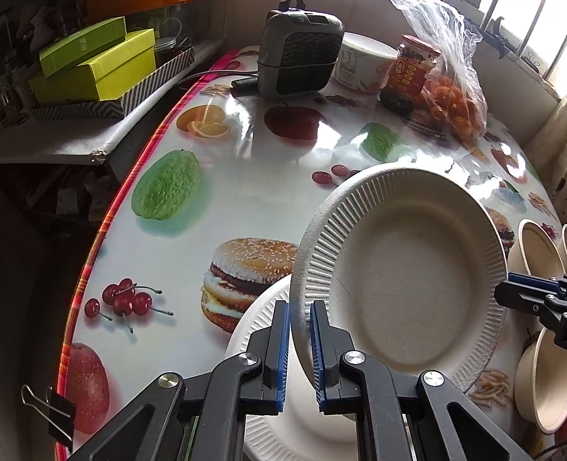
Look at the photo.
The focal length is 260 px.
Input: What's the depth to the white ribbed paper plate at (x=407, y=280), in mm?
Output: 145 mm
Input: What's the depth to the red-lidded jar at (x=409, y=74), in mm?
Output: 307 mm
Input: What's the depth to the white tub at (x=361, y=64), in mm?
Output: 341 mm
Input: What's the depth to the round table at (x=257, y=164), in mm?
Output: 262 mm
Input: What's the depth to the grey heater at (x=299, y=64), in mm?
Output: 283 mm
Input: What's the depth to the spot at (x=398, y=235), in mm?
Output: 154 mm
